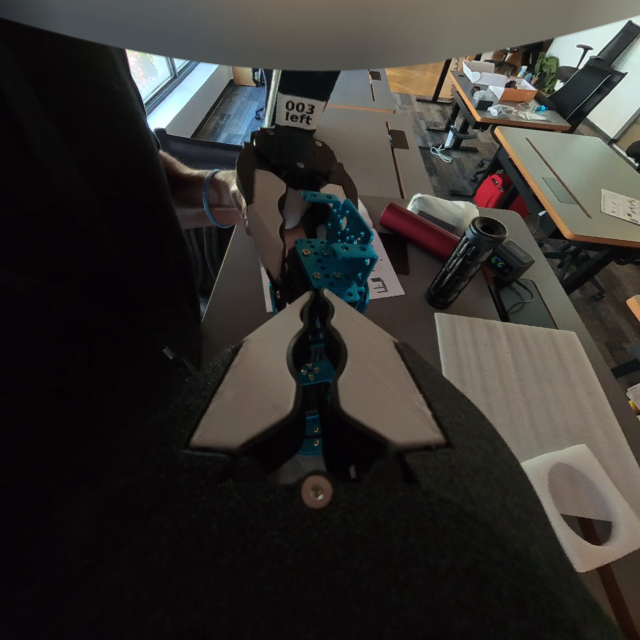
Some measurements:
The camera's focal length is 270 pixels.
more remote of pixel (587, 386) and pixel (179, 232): Pixel (587, 386).
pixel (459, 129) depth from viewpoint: 121 inches.
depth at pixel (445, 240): 23 inches.
